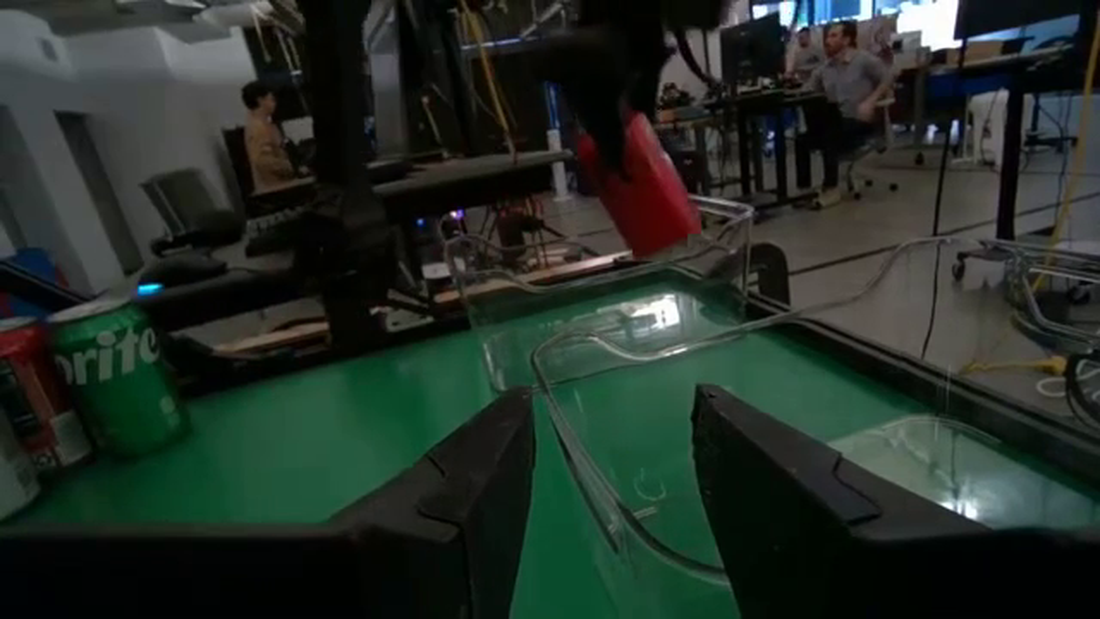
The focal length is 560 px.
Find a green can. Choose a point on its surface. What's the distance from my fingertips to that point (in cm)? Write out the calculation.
Where the fingertips would meet: at (608, 406), depth ≈ 10.9 cm
Green can: at (112, 367), depth ≈ 42.5 cm
Forward = object depth − fingertip depth = 42.5 − 10.9 = 31.6 cm
Right of the fingertips ≈ -35.3 cm
Down from the fingertips ≈ 2.4 cm
Total distance = √(forward² + right² + down²) = √(31.6² + (-35.3)² + 2.4²) = 47.4 cm
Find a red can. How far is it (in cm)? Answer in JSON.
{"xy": [36, 404], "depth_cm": 41.7}
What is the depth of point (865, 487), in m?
0.064
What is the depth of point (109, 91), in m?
4.322
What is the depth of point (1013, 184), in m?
2.327
